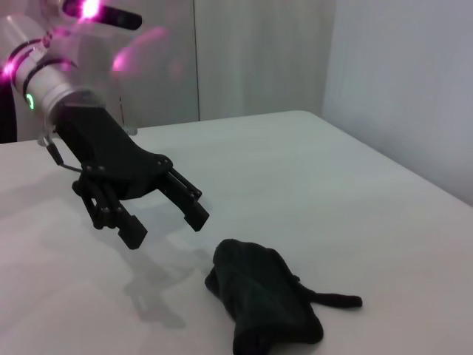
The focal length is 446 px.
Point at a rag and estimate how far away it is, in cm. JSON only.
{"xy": [266, 303], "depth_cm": 34.5}
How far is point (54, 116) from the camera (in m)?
0.396
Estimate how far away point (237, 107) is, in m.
1.582
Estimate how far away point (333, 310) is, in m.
0.385
